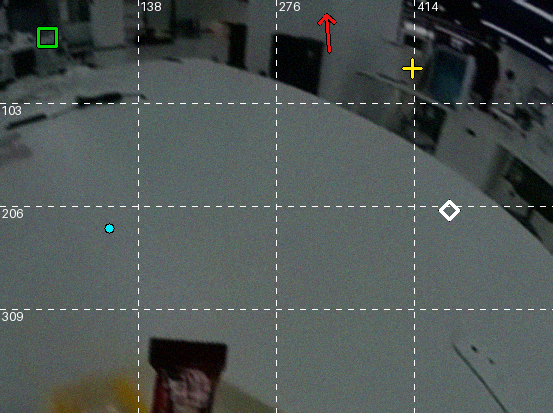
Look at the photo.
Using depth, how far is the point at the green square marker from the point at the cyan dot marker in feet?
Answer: 17.9 ft
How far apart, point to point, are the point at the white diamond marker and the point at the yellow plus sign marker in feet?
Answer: 6.9 ft
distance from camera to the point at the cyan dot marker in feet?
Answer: 1.4 ft
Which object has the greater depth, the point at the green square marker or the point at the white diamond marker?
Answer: The point at the green square marker
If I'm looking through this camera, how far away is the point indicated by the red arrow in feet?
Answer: 8.0 ft
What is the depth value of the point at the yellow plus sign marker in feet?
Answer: 7.6 ft
